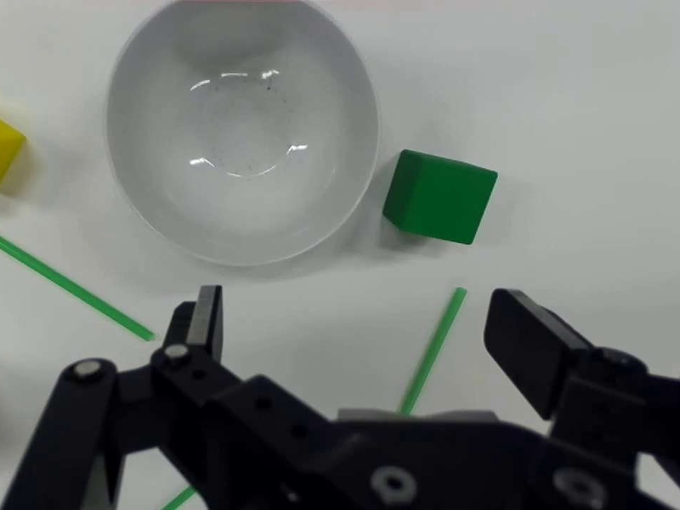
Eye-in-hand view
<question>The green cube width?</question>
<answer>6.3 centimetres</answer>
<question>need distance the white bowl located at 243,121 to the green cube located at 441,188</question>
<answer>13.5 centimetres</answer>
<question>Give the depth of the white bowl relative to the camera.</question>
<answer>34.5 centimetres</answer>
